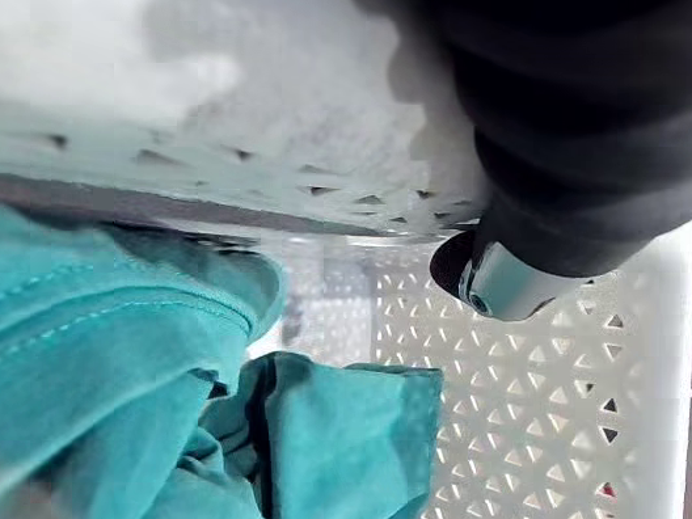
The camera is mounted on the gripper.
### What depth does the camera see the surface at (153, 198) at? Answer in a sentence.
The surface at (153, 198) appears at a camera distance of 7.6 centimeters.

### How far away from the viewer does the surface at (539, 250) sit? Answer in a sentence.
The photo places the surface at (539, 250) at a depth of 6.8 centimeters.

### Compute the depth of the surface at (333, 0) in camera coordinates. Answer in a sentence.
The camera sees the surface at (333, 0) at a depth of 4.5 centimeters.

